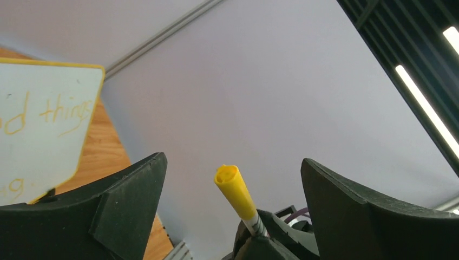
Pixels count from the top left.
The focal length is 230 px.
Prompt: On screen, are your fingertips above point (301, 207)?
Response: Yes.

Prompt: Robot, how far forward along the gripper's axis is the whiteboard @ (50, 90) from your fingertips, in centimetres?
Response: It's 20.3 centimetres.

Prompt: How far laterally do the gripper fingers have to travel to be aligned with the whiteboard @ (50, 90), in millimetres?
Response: 299 millimetres to the left.

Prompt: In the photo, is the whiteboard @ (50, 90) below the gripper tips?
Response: No.

